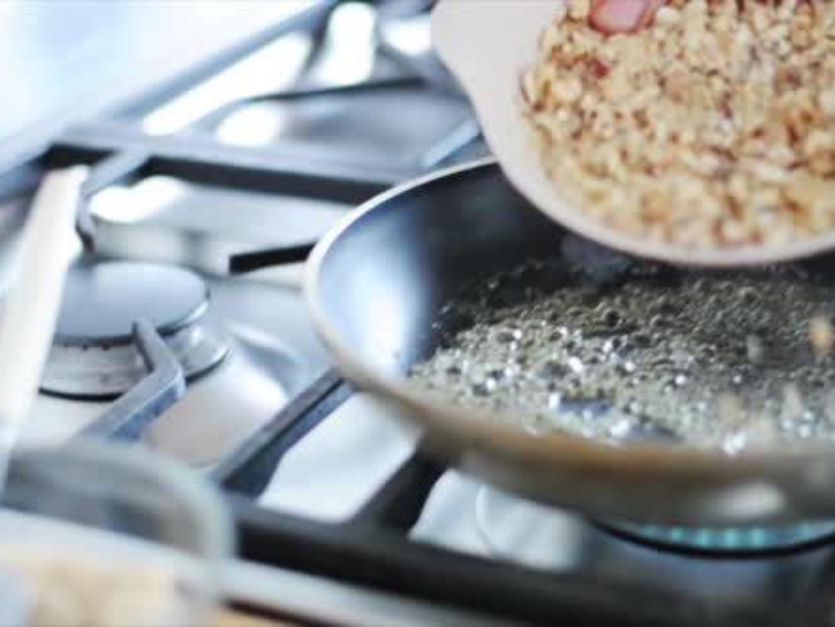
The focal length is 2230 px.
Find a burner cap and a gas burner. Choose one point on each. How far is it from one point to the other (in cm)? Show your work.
Burner cap: at (114, 320), depth ≈ 90.4 cm
Gas burner: at (571, 531), depth ≈ 78.0 cm
Gap in the image plane ≈ 19.0 cm
Depth gap = 90.4 - 78.0 = 12.4 cm
Straight-line distance = √(gap in the image plane² + depth gap²) = √(19.0² + 12.4²) = 22.7 cm
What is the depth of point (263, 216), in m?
1.064
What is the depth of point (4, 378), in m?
0.681
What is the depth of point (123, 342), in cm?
89.0
